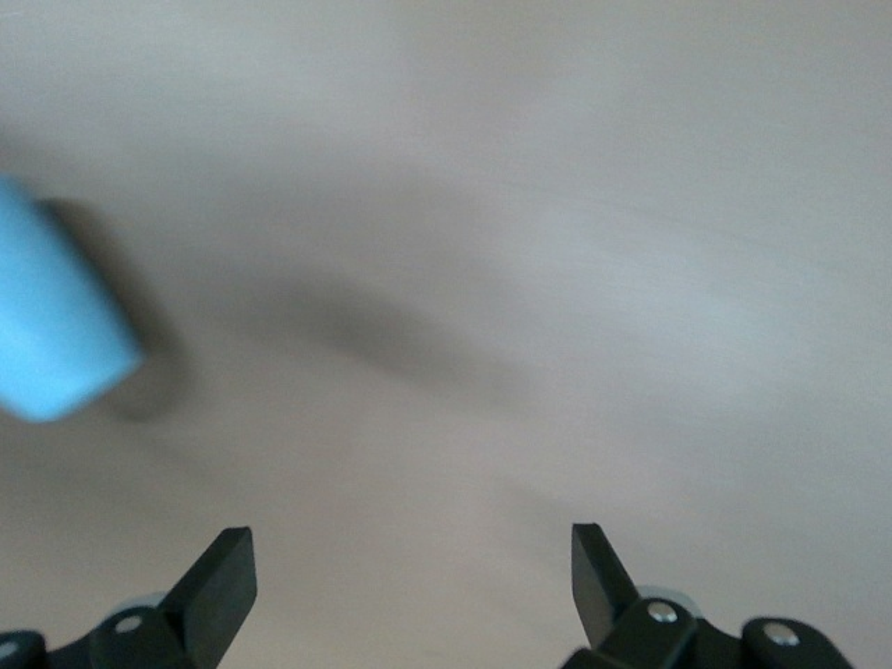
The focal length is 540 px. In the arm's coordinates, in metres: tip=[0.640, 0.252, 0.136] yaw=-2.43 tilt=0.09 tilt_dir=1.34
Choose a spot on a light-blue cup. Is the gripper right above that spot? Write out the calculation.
Light-blue cup: pixel (70, 344)
Where the gripper would land: (444, 405)
Error right in the picture: about -0.182 m
Error up in the picture: about 0.040 m
Picture right, in the arm's axes = (cos(yaw), sin(yaw)) = (cos(-2.43), sin(-2.43)) = (-0.757, -0.653)
Picture up, in the arm's axes = (-sin(yaw), cos(yaw)) = (0.653, -0.757)
Move = error right * picture right + error up * picture up = -0.182 * (-0.757, -0.653) + 0.040 * (0.653, -0.757) = (0.164, 0.089) m
Goal = tip + move = (0.640, 0.252) + (0.164, 0.089) = (0.804, 0.341) m
Distance to move = sqrt(0.164^2 + 0.089^2) = 0.187 m
Lined up (within 0.02 m)? 0.187 >= 0.02, so no
